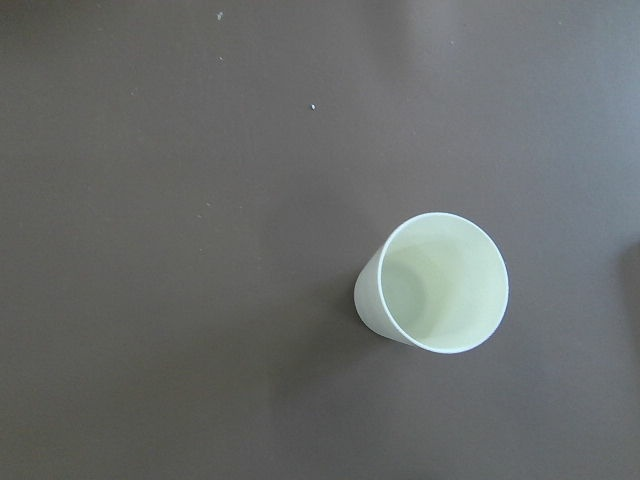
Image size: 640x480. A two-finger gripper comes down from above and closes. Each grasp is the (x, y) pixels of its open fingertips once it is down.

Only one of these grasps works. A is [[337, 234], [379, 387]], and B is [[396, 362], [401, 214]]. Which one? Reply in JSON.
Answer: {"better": "B", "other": "slips"}

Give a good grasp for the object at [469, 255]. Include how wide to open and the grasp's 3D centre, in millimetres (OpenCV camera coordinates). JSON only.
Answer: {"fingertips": [[398, 217], [449, 361]], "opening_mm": 90, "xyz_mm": [62, 27, 278]}

